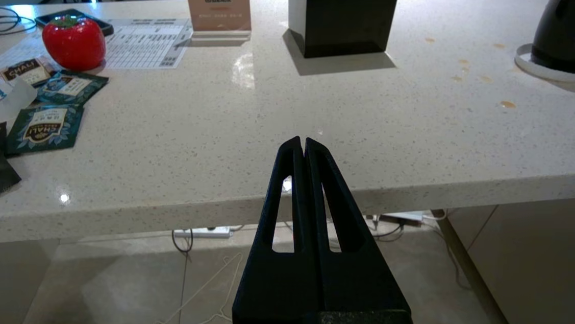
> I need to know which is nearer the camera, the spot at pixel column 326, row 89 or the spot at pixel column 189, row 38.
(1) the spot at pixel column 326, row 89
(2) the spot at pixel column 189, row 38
(1)
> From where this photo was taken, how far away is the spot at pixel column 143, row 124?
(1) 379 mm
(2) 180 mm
(1)
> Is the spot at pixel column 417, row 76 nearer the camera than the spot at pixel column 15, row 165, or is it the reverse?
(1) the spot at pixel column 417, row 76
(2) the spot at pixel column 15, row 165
(2)
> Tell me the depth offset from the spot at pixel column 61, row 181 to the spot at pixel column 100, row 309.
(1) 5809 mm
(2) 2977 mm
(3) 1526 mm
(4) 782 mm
(4)
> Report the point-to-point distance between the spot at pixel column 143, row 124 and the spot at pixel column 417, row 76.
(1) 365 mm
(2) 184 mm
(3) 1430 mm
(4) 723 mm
(1)
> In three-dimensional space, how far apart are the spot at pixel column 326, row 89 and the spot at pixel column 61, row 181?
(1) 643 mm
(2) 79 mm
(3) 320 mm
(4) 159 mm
(3)
